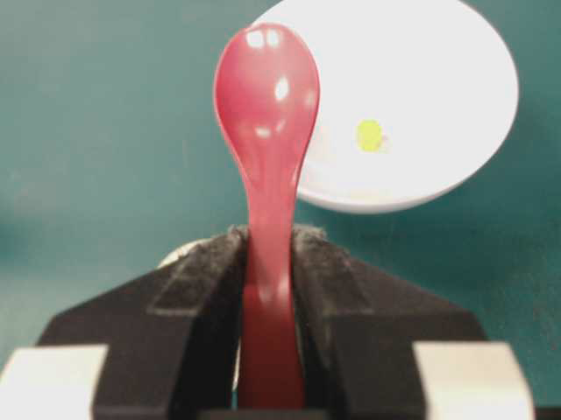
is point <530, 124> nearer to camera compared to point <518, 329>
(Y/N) N
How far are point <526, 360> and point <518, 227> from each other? About 3.0 inches
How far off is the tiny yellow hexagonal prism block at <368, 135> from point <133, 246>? About 6.1 inches
